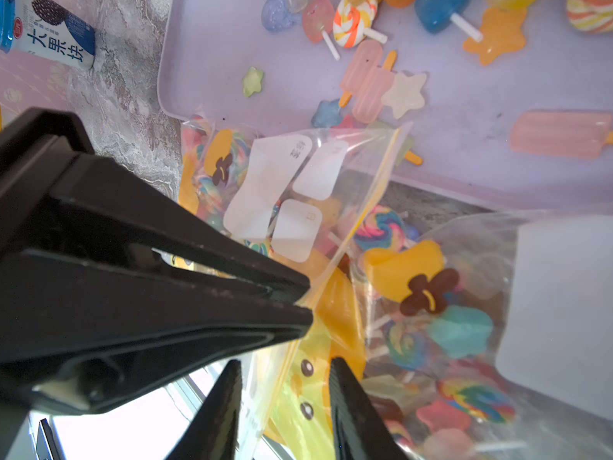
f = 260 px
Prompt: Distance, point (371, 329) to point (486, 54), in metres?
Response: ~0.126 metres

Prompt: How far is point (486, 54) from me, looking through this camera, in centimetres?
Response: Roughly 12.5 centimetres from the viewpoint.

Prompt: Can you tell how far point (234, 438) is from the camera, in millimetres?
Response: Depth: 82 millimetres.

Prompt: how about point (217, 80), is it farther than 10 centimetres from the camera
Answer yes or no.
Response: Yes.

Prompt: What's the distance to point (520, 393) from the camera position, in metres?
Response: Roughly 0.113 metres.

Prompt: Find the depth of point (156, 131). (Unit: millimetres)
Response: 279 millimetres or so.

